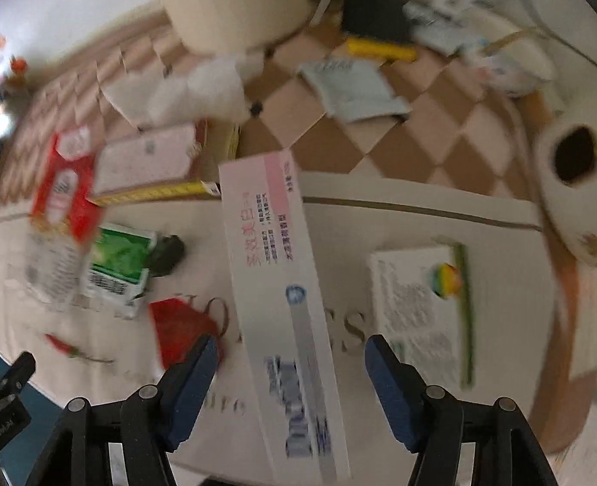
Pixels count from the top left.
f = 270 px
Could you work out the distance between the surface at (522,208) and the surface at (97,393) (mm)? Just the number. 410
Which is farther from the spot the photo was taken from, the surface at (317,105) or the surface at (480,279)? surface at (317,105)
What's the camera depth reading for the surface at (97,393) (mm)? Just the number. 167
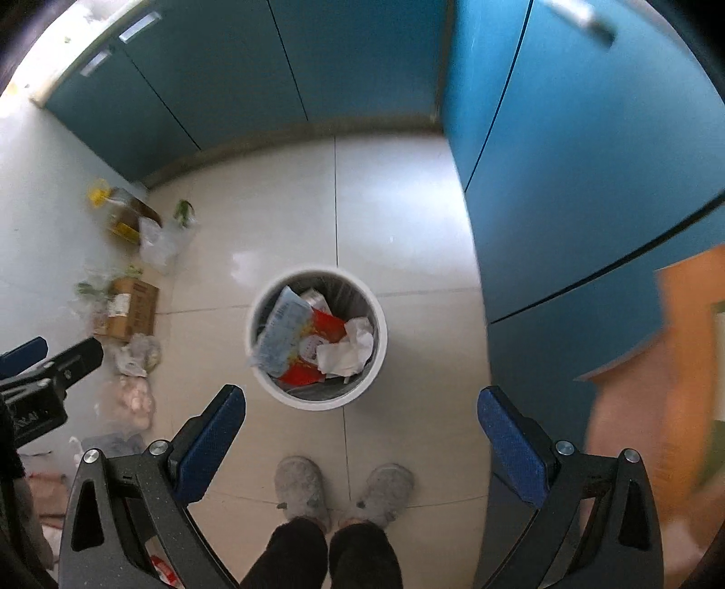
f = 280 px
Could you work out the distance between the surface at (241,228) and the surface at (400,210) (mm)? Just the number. 478
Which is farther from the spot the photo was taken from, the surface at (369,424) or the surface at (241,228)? surface at (241,228)
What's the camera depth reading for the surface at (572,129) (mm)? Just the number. 198
